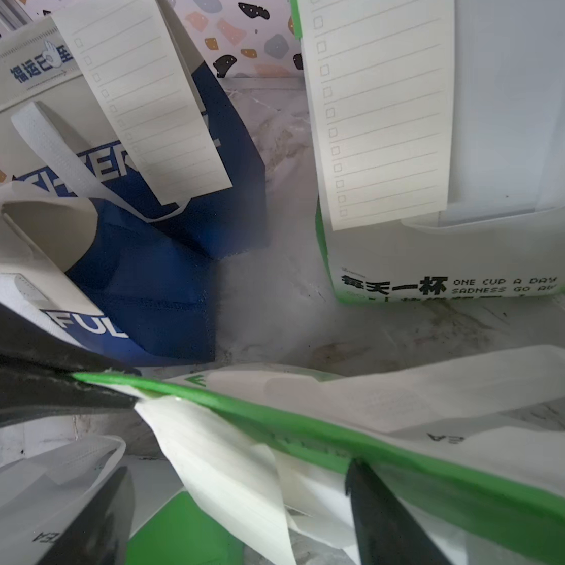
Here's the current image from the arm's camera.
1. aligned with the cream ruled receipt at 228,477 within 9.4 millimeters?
No
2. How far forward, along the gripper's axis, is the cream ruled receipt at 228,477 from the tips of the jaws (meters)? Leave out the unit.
0.018
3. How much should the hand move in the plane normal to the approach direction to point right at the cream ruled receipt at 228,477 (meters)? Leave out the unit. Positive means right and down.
(-0.006, 0.022)
